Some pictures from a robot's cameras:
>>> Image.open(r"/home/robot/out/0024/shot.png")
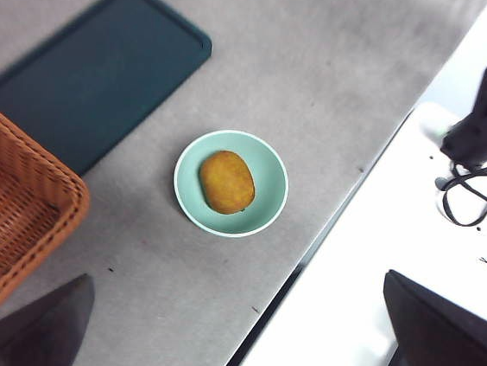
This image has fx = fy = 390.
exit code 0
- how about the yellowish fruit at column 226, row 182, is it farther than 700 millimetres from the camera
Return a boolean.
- False
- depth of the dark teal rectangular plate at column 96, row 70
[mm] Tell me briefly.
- Looks like 497 millimetres.
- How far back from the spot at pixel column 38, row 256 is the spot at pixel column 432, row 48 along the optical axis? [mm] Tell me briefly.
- Just about 250 millimetres.
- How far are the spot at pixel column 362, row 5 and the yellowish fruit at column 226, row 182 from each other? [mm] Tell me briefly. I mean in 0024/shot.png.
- ~383 millimetres
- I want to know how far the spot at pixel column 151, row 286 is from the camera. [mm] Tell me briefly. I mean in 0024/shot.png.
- Maybe 413 millimetres.
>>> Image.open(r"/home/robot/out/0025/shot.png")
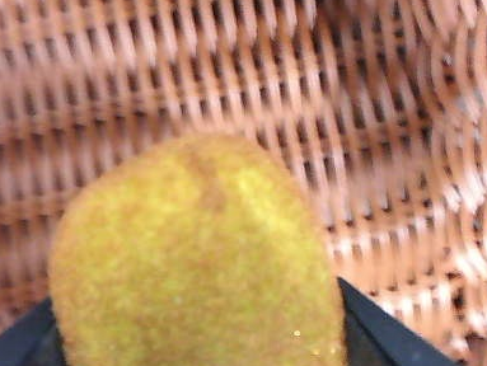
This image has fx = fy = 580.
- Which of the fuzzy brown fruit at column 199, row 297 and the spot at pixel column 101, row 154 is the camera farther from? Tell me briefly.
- Farther: the spot at pixel column 101, row 154
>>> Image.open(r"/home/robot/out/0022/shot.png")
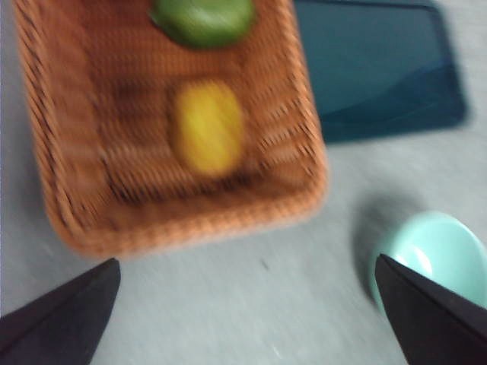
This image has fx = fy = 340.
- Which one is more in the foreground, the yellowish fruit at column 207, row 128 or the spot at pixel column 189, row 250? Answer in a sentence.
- The yellowish fruit at column 207, row 128 is the nearer one.
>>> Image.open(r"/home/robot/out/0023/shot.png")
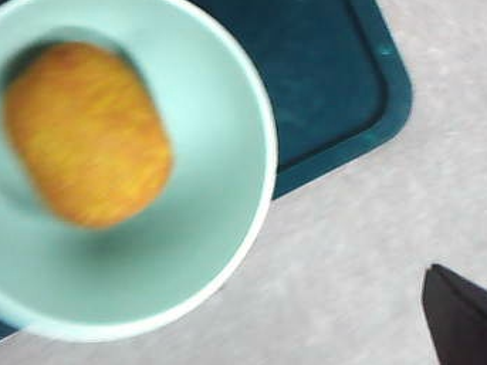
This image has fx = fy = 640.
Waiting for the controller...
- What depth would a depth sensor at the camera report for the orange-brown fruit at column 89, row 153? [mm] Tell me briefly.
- Roughly 223 millimetres from the viewpoint.
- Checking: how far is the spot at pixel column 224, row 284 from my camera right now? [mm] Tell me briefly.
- Depth: 292 millimetres.
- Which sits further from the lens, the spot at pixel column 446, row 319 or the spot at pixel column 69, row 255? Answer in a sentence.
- The spot at pixel column 69, row 255 is the farther one.
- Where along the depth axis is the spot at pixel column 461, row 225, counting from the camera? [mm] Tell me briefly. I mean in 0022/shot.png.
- Maybe 338 millimetres.
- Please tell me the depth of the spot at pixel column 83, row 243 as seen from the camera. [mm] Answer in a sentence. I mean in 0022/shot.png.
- I'd say 210 millimetres.
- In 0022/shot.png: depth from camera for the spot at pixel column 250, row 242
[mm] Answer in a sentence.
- It's about 309 millimetres away.
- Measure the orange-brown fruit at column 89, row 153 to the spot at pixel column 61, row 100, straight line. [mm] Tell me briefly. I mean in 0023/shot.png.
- About 21 millimetres.
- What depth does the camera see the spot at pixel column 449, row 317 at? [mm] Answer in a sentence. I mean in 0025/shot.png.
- I'd say 157 millimetres.
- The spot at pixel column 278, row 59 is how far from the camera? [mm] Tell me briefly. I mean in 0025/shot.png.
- Roughly 148 millimetres.
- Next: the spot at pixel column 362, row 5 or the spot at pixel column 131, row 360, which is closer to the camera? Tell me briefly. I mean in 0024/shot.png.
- Going with the spot at pixel column 131, row 360.
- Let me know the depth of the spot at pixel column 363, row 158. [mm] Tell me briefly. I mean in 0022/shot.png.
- About 367 millimetres from the camera.
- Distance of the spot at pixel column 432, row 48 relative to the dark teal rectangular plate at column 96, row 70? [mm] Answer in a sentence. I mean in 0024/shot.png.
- I get 484 millimetres.
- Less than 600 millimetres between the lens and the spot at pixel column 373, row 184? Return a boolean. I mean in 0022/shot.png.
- True
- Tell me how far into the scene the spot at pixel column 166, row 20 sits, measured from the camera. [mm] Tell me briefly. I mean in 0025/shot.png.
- Depth: 145 millimetres.
